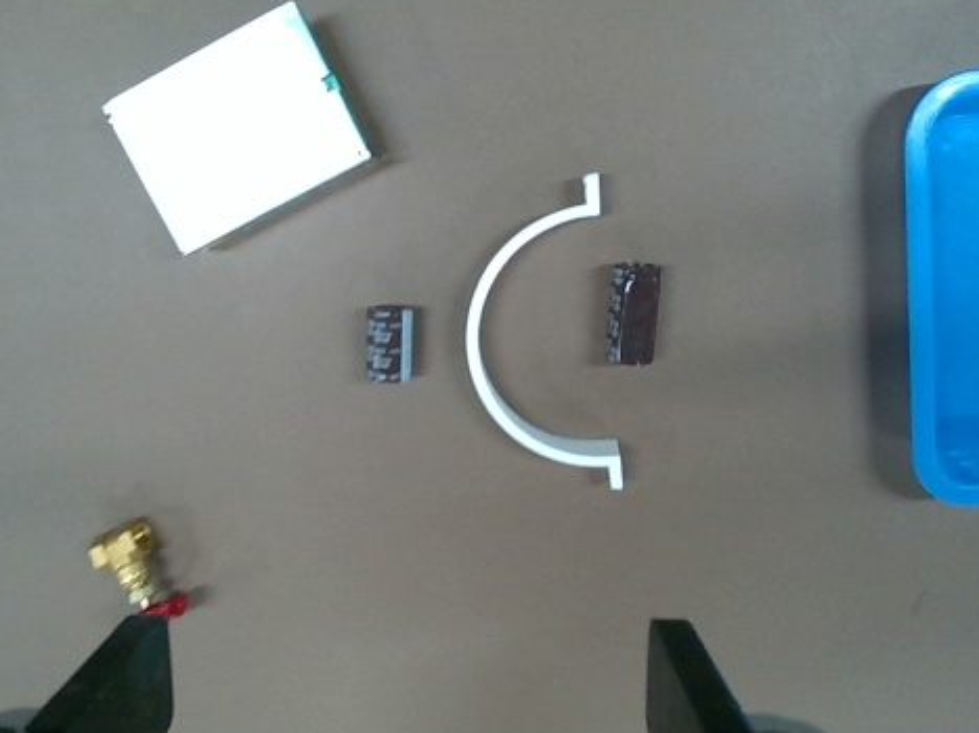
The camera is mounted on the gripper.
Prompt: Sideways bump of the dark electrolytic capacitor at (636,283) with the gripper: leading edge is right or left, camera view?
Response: Right.

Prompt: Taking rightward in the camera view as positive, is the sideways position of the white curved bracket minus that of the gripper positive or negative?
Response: Positive.

